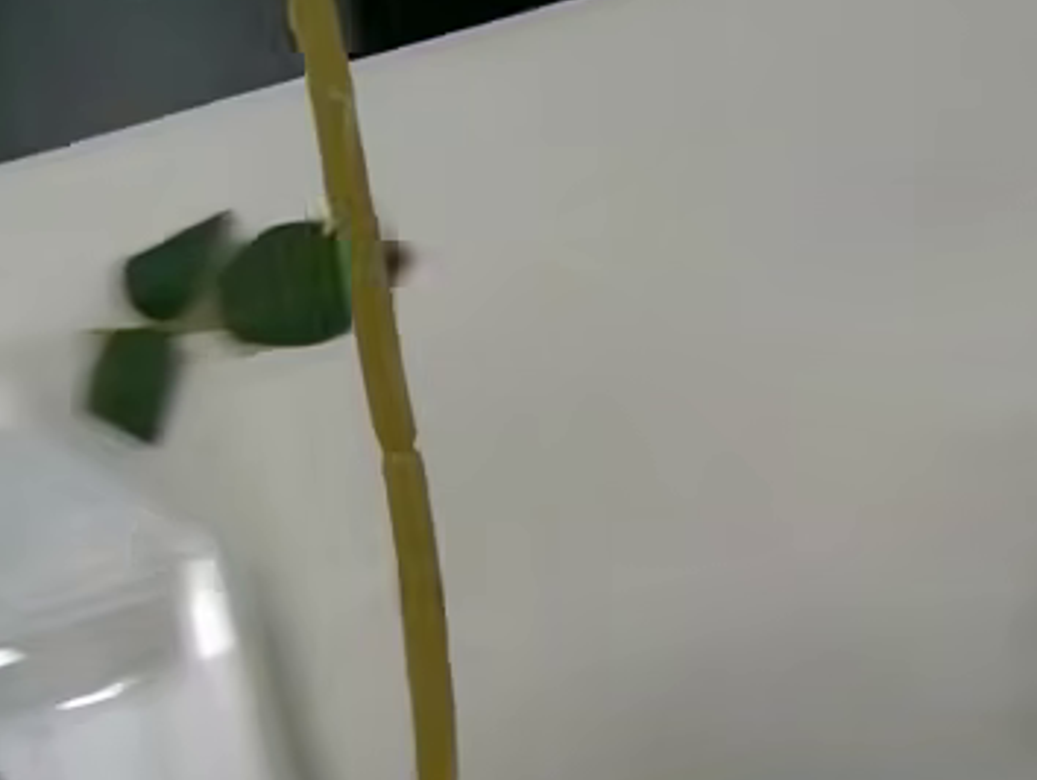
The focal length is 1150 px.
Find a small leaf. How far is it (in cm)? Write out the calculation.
Pixel: (171, 277)
Opposite edges: (129, 301), (227, 248)
Size in the image = sqrt((227 - 129)**2 + (301 - 248)**2) = 111 px
Physical size ~ 4.0 cm
Distance = focal length * physical size / size in the image = 1150 * 4.0 / 111 = 41.4 cm
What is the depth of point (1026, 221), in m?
0.427
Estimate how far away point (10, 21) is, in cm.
144.7
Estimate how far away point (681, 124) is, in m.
0.445
